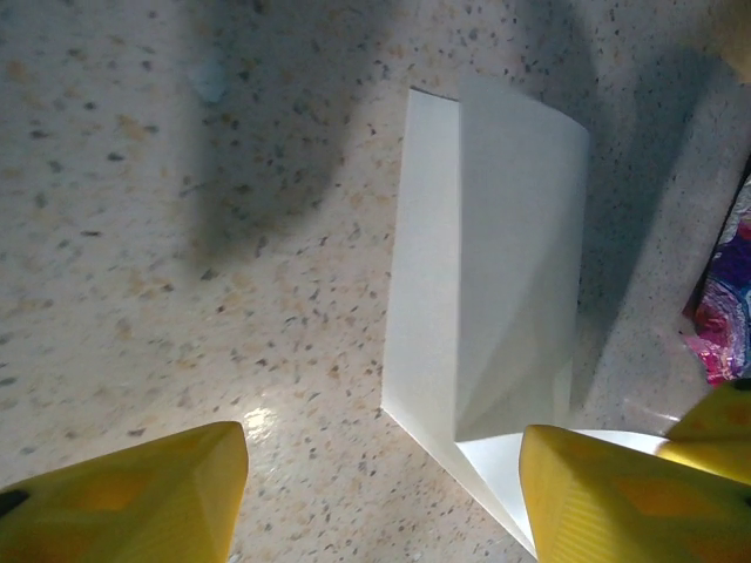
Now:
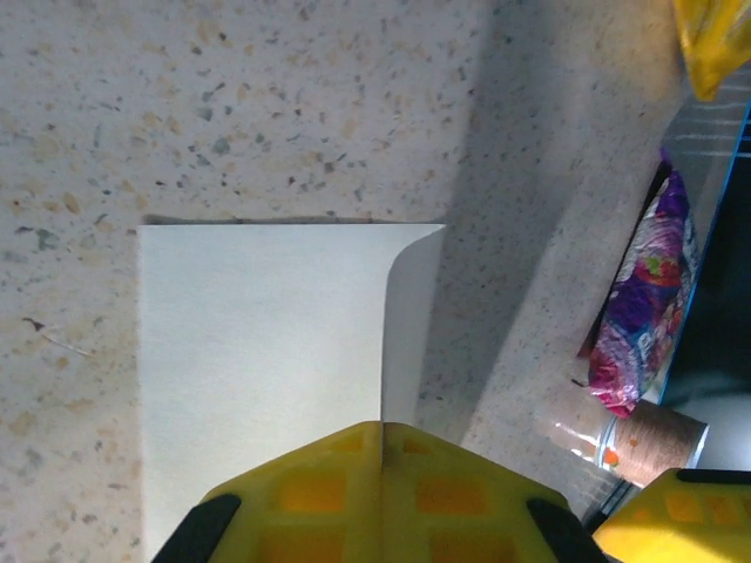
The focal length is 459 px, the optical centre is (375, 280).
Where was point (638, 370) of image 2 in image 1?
[746, 327]
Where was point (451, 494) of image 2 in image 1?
on the gripper
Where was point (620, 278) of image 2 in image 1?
[723, 240]
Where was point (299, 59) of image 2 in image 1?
out of view
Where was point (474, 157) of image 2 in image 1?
[615, 88]
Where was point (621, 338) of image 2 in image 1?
[728, 292]
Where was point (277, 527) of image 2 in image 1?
on the gripper
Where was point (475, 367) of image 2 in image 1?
[605, 285]
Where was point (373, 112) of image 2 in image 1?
[556, 32]
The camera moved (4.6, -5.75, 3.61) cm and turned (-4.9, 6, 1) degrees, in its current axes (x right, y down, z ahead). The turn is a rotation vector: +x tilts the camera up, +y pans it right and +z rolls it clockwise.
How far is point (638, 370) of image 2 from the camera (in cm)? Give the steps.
Match in image 1: (746, 327)
Lens distortion: small
Corrected for the turn = (746, 327) rotated by (4.9, -6, -1) degrees = (672, 280)
Shift in y = 280 − 370 = -90 px
Pixels from centre = 280 − 280 = 0 px
Depth = (focal length × move down − pixels from centre × move ahead) / shift = (459 × (-5.75) − 0 × 3.61) / (-90) = (-2639.25 − 0) / (-90) = -2639.25 / (-90) = 29.3 cm
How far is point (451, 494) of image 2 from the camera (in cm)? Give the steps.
Match in image 1: it moves with the camera, so can't triangulate
Depth by eye ≈ 7.1 cm
